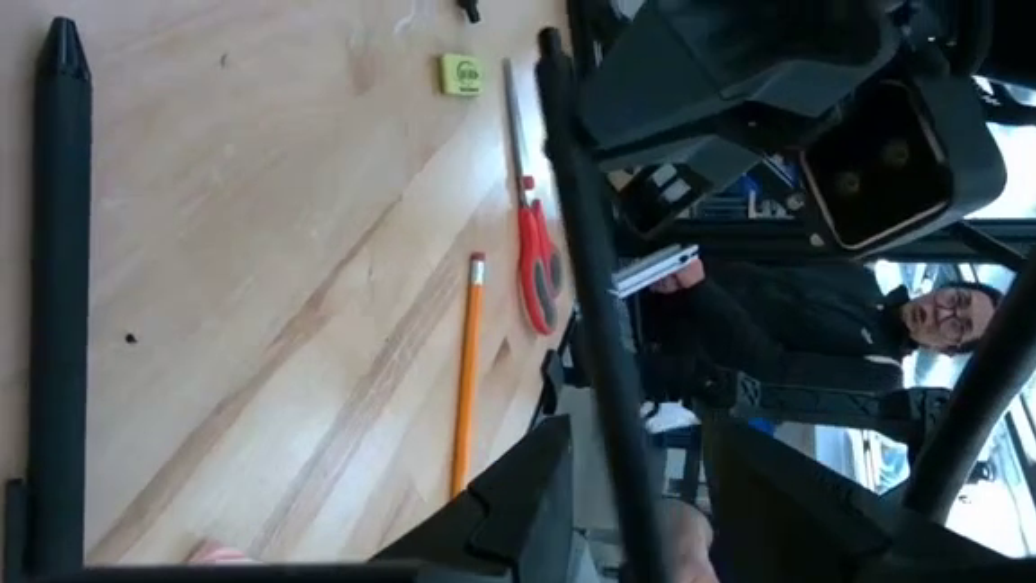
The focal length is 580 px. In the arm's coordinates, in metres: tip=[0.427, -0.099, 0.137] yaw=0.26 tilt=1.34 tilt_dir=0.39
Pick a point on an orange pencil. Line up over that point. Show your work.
Orange pencil: at (464, 405)
Spot straight below the gripper: (99, 383)
Gap right in the picture ≈ 0.192 m
Gap up in the picture ≈ -0.074 m
Picture right, in the arm's axes = (cos(yaw), sin(yaw)) = (cos(0.26), sin(0.26)) = (0.966, 0.257)
Picture up, in the arm's axes = (-sin(yaw), cos(yaw)) = (-0.257, 0.966)
Move = gap right · picture right + gap up · picture up = 0.192 · (0.966, 0.257) + (-0.074) · (-0.257, 0.966) = (0.204, -0.022) m
Target = tip + move = (0.427, -0.099) + (0.204, -0.022) = (0.631, -0.121) m
Distance to move = √(0.204² + (-0.022)²) = 0.205 m
Lined up before the move (within 0.02 m)? 0.205 ≥ 0.02, so no
